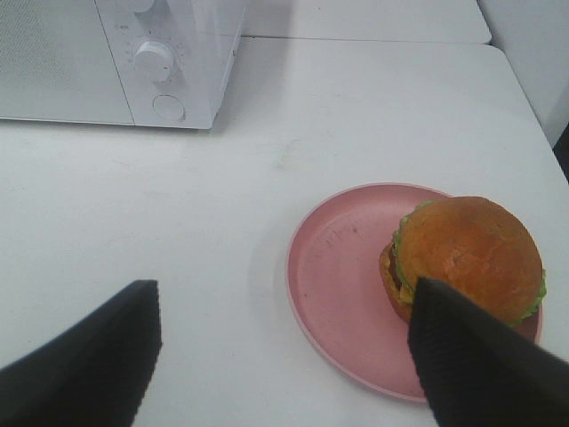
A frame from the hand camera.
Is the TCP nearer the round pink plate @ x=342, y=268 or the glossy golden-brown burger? the glossy golden-brown burger
